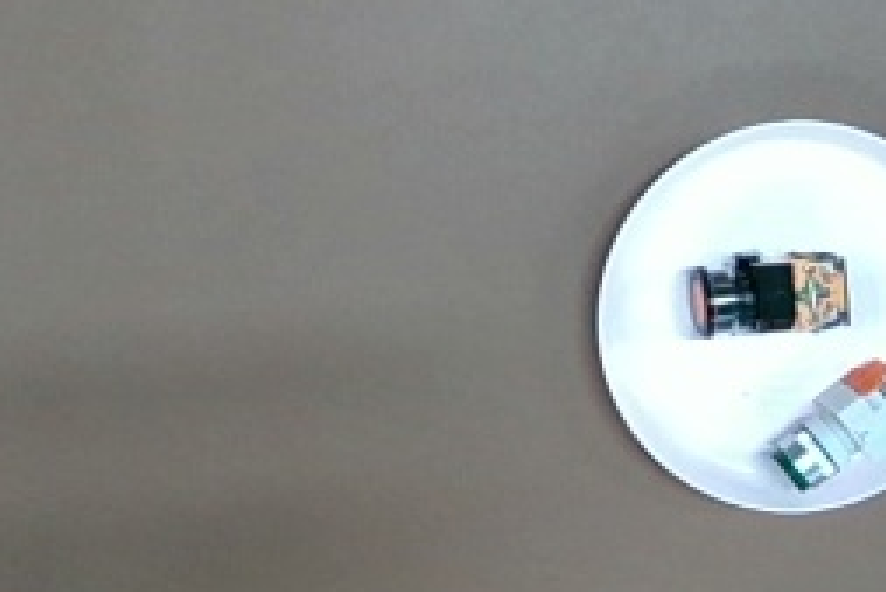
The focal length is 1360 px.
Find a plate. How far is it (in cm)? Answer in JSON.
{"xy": [779, 187], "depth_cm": 63.8}
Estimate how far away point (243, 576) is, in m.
0.667
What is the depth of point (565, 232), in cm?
64.8
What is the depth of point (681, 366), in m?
0.647
